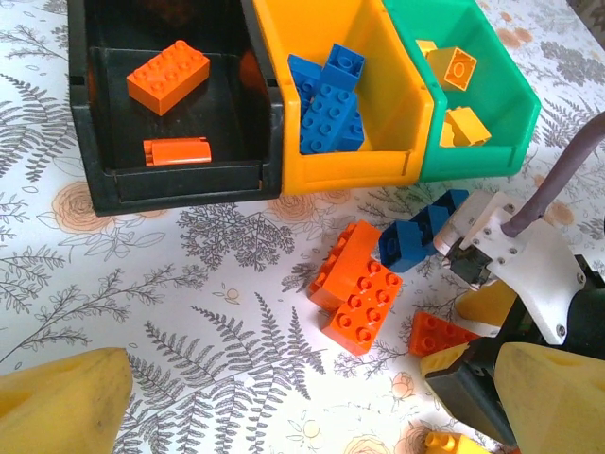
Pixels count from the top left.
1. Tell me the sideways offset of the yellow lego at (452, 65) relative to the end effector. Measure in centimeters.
14.4 cm to the right, roughly.
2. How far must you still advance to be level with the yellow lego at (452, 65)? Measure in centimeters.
The yellow lego at (452, 65): 33.2 cm.
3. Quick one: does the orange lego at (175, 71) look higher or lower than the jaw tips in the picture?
The orange lego at (175, 71) is higher in the picture.
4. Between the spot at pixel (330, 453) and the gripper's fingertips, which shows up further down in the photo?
The spot at pixel (330, 453) is further down in the photo.
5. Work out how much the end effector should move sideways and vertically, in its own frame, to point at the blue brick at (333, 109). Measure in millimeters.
To line the gripper up with the blue brick at (333, 109) in its own frame, it should move 19 mm to the right and 29 mm up.
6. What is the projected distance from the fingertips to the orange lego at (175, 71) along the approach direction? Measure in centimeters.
That'd be 24.9 cm.
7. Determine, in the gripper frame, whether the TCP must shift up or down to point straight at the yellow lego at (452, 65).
To aim directly at the yellow lego at (452, 65), the end effector must shift, in its own frame, up.
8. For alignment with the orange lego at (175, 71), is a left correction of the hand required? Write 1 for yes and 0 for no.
1
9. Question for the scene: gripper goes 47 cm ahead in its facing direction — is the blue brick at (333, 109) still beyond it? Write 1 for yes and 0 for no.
0
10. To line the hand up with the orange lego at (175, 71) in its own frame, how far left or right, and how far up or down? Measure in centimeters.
You'd move 10.7 cm to the left and 5.6 cm up.
